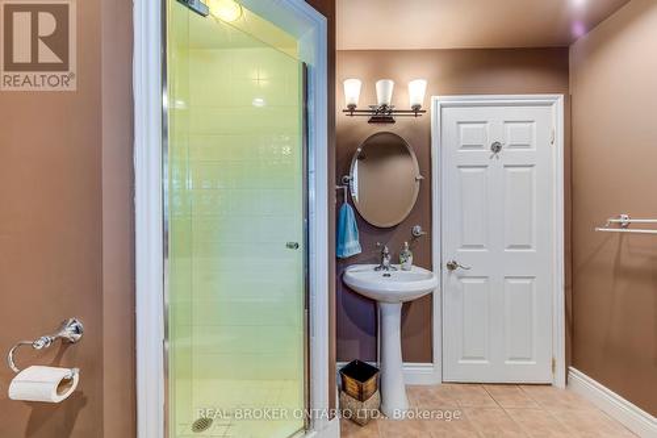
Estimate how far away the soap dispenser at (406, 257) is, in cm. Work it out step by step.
Edges: (406, 241), (406, 270)
Physical span ≈ 20.6 cm
Apparent span = 270 - 241 = 29 px
Focal length ≈ 300 px
Distance from the camera = focal length * physical span / apparent span = 300 * 20.6 / 29 = 213.1 cm
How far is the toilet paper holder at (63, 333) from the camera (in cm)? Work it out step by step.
Edges: (7, 363), (82, 324)
Physical span ≈ 24.3 cm
Apparent span = sqrt((82 - 7)^2 + (363 - 324)^2) = 85 px
Distance from the camera = focal length * physical span / apparent span = 300 * 24.3 / 85 = 85.8 cm
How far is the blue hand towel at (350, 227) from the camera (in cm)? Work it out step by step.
Edges: (347, 202), (347, 258)
Physical span ≈ 38.3 cm
Apparent span = 258 - 202 = 56 px
Distance from the camera = focal length * physical span / apparent span = 300 * 38.3 / 56 = 205.2 cm
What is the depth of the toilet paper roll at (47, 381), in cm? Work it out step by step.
Edges: (10, 381), (77, 386)
Physical span ≈ 17.8 cm
Apparent span = sqrt((77 - 10)^2 + (386 - 381)^2) = 67 px
Distance from the camera = focal length * physical span / apparent span = 300 * 17.8 / 67 = 79.7 cm
